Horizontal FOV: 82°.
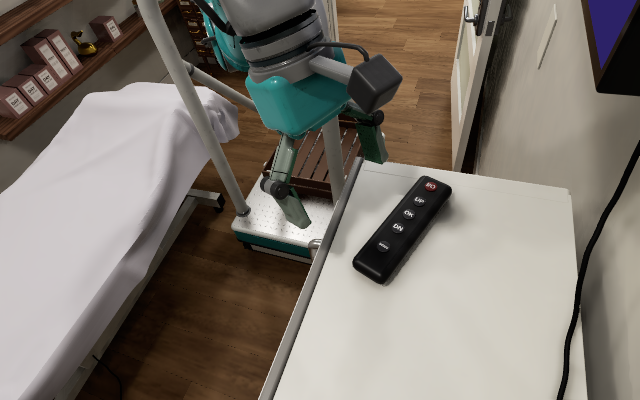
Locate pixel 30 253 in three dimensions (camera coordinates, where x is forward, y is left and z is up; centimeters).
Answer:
(131.2, 103.2, -19.1)

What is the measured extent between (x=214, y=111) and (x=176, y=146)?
0.337 m

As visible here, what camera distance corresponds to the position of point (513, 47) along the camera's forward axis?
1470 millimetres

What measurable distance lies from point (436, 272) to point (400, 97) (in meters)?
2.427

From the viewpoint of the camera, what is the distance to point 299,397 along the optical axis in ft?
1.046

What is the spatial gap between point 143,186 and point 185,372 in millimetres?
819

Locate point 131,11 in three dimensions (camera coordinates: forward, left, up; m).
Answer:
(2.568, 1.315, 1.315)

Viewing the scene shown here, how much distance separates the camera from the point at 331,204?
177.1 centimetres

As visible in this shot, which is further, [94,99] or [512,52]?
[94,99]

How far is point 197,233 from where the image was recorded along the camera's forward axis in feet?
6.787

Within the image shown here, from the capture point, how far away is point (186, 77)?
122.8 cm

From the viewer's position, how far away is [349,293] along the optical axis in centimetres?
37.4

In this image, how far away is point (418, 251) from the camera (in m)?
0.394

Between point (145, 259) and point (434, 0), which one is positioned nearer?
point (145, 259)

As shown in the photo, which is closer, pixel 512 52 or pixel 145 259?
pixel 145 259

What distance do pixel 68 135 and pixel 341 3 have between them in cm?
295.7

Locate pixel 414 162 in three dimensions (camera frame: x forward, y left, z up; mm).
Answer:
(2205, -566, 225)

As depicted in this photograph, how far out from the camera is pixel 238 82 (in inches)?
118.68

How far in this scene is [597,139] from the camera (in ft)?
1.489

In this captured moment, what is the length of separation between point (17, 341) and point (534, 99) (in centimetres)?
157.7

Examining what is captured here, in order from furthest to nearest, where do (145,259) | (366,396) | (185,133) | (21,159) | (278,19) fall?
(21,159) > (185,133) > (145,259) > (366,396) > (278,19)

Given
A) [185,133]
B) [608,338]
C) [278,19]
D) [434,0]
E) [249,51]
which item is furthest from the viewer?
[434,0]

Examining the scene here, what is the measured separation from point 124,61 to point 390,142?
193.8 cm
